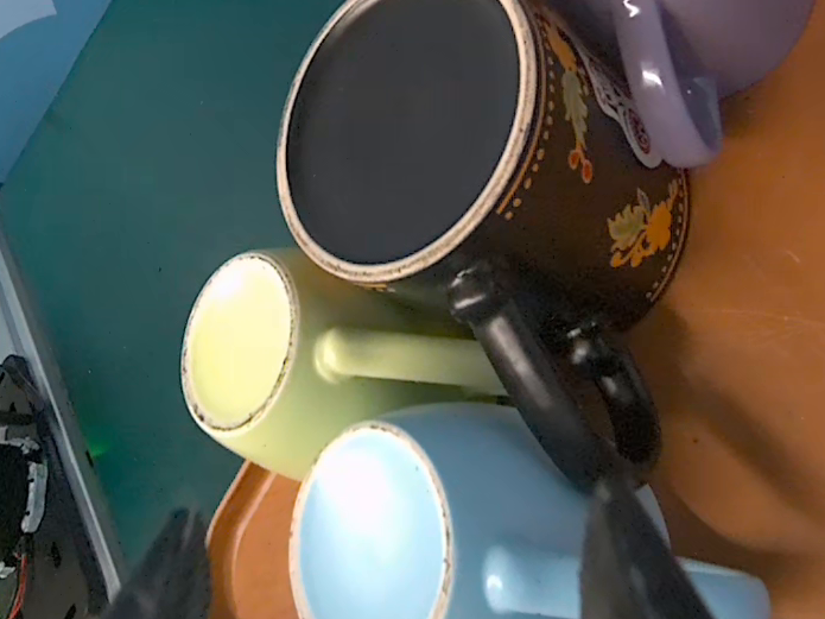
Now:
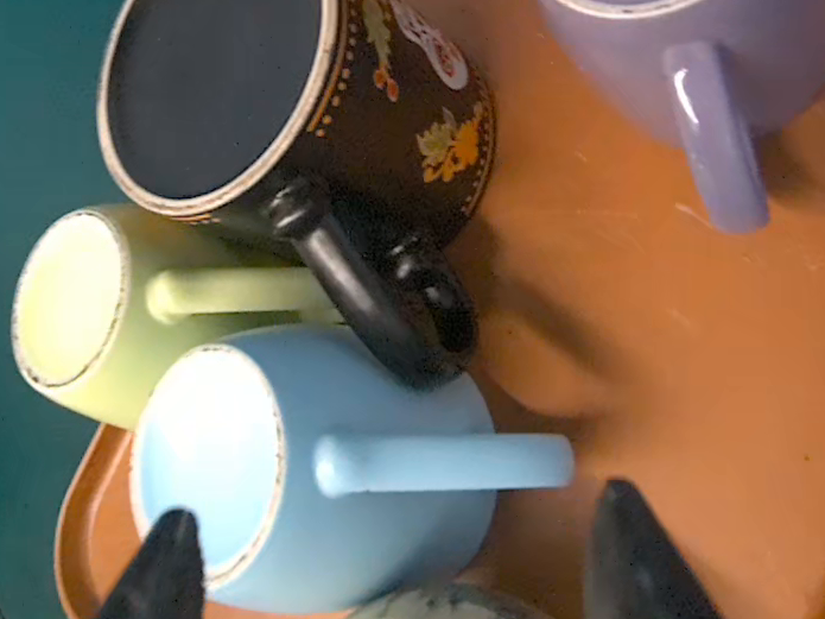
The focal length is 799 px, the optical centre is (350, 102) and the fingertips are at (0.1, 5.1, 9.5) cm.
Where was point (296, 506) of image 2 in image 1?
[462, 617]
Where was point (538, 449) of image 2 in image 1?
[728, 588]
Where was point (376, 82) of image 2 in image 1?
[570, 163]
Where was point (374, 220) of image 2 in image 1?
[550, 299]
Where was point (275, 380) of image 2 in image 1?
[445, 474]
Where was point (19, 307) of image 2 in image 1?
[189, 342]
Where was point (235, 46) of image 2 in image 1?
[422, 109]
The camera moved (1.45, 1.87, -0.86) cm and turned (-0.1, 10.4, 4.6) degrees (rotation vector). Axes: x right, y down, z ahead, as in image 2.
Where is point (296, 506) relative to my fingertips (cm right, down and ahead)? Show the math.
Same point in image 1: (462, 617)
Lens distortion: small
With the camera's turn undone = (462, 617) rotated by (0.1, -10.4, -4.6) degrees = (357, 603)
Disparity in y = 603 - 506 = 97 px
Pixels from centre = 603 - 102 = 501 px
Depth = (focal length * move down - pixels from centre * move ahead) / disparity = (799 * 1.87 - 501 * (-0.86)) / 97 = (1494.13 - (-430.86)) / 97 = 1924.99 / 97 = 19.8 cm
Right of the camera ≈ -1.3 cm
Down from the camera ≈ 9.3 cm
From the fingertips = (right, down, depth) - fingertips = (-1.3, 9.3, 19.8) - (0.1, 5.1, 9.5) = (-1.4, 4.2, 10.3) cm
If I closed now, would that point be between the fingertips? no
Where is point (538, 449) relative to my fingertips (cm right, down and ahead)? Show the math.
Same point in image 1: (728, 588)
Lens distortion: small
With the camera's turn undone = (728, 588) rotated by (0.1, -10.4, -4.6) degrees = (597, 529)
Disparity in y = 529 - 449 = 80 px
Pixels from centre = 529 - 102 = 427 px
Depth = (focal length * move down - pixels from centre * move ahead) / disparity = (799 * 1.87 - 427 * (-0.86)) / 80 = (1494.13 - (-367.22)) / 80 = 1861.35 / 80 = 23.3 cm
Right of the camera ≈ 5.5 cm
Down from the camera ≈ 9.4 cm
From the fingertips = (right, down, depth) - fingertips = (5.5, 9.4, 23.3) - (0.1, 5.1, 9.5) = (5.4, 4.3, 13.8) cm
If I closed now, would that point be between the fingertips? no
